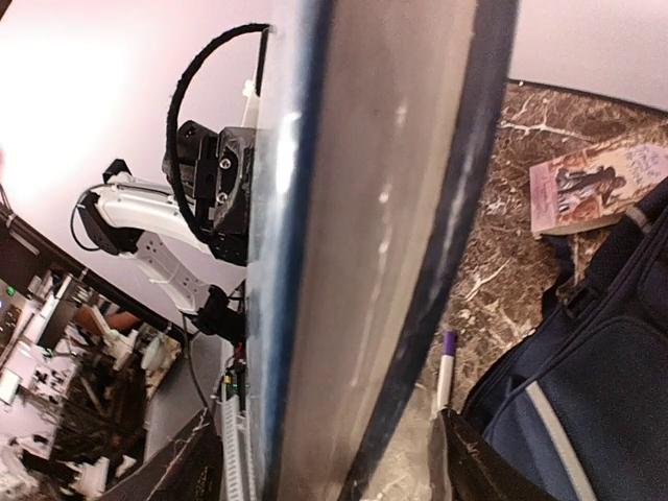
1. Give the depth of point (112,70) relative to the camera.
Approximately 24.0 in.
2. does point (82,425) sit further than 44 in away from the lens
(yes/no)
Yes
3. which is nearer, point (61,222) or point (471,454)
Going with point (471,454).
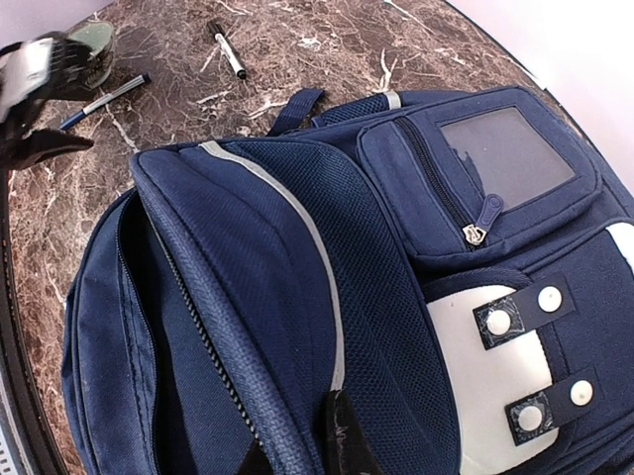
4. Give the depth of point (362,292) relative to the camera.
Approximately 6.1 in.
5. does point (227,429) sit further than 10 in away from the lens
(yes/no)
No
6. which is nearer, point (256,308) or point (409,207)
Going with point (256,308).
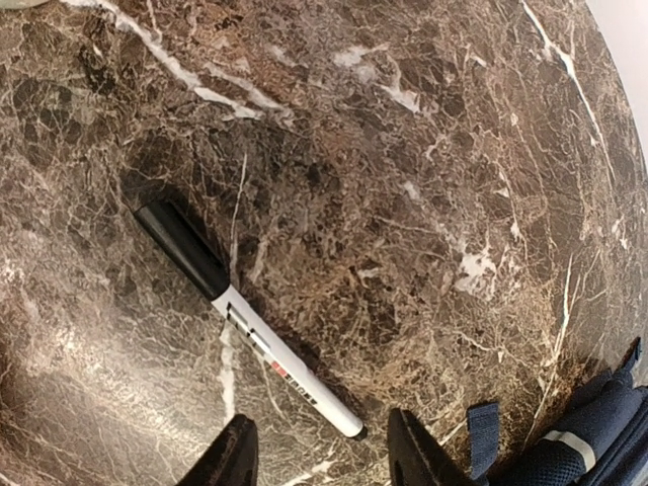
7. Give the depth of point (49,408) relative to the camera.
Approximately 4.4 in.
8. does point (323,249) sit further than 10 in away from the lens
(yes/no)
No
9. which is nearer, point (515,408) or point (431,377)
Going with point (431,377).
